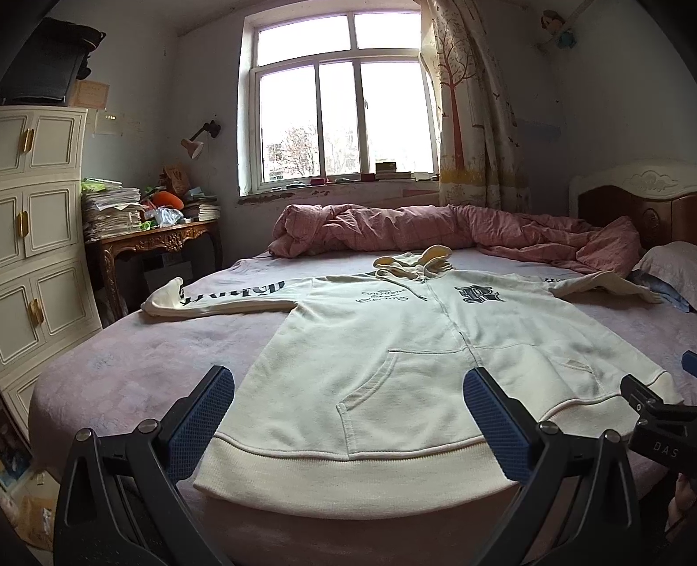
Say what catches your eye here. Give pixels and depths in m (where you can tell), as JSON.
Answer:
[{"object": "pink bed", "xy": [141, 370], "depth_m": 0.308}, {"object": "cream cabinet", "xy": [35, 242]}, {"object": "cream zip hoodie", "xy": [419, 348], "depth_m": 0.369}, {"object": "bunched pink quilt", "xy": [437, 229], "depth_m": 1.201}]

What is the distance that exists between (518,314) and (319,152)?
155.4 cm

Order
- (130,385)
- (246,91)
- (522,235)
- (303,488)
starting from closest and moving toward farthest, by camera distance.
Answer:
(303,488) < (130,385) < (522,235) < (246,91)

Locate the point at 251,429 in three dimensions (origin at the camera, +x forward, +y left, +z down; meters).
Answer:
(0.226, 0.096, 0.143)

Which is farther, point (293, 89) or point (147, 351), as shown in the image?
point (293, 89)

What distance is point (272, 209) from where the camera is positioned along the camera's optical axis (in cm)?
157.8

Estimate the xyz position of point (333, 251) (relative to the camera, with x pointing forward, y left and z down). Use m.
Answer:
(1.271, 0.073, -0.146)

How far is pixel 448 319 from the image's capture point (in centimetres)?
47.3

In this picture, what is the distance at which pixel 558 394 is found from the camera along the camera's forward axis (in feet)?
0.641

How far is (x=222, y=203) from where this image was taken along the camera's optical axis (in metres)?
1.594

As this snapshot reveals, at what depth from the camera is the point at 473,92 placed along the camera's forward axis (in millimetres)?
1097

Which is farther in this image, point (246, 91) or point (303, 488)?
point (246, 91)

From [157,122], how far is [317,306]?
6.812ft

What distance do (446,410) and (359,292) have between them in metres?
0.455

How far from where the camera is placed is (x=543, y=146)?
4.133ft

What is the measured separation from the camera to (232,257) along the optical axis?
65.28 inches

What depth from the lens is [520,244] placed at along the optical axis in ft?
3.179

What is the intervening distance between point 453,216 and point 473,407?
4.234 ft
